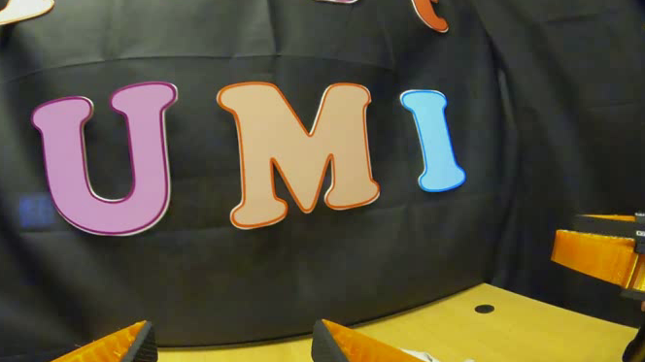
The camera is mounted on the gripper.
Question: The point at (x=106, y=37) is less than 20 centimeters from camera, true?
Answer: no

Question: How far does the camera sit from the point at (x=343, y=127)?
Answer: 65.4 centimeters

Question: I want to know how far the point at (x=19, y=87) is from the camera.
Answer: 37.9 centimeters

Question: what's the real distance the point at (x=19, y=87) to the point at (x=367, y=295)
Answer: 93.9 centimeters

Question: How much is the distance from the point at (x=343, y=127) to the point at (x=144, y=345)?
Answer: 60.5 centimeters

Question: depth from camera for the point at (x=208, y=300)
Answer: 55.5 centimeters

